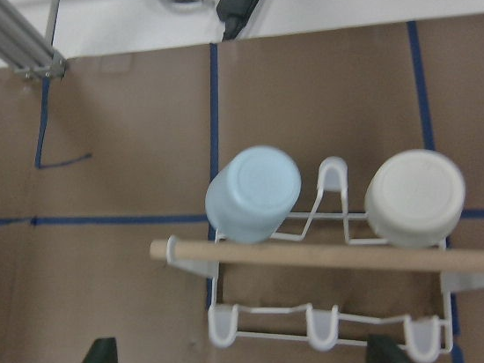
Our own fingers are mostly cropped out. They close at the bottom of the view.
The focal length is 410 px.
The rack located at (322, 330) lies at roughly 26.4 cm from the camera.
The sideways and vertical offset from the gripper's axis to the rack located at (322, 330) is 6.1 cm to the right and 3.9 cm down.
